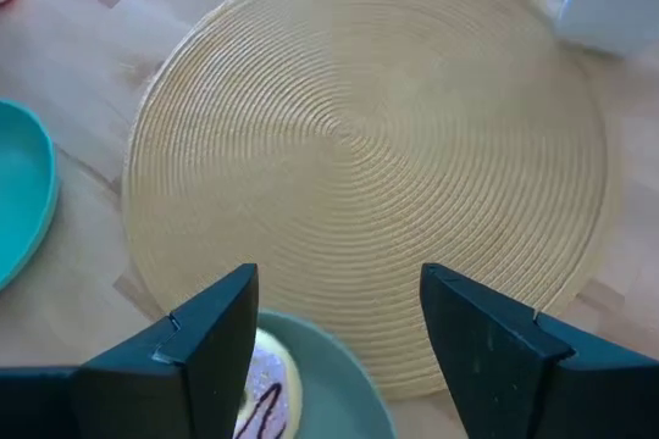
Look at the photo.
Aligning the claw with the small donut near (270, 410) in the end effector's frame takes 1.3 inches to the left and 4.7 inches down.
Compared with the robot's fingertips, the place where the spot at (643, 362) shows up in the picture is lower.
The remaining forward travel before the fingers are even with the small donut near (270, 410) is 2.9 inches.
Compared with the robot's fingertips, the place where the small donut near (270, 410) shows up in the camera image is lower.
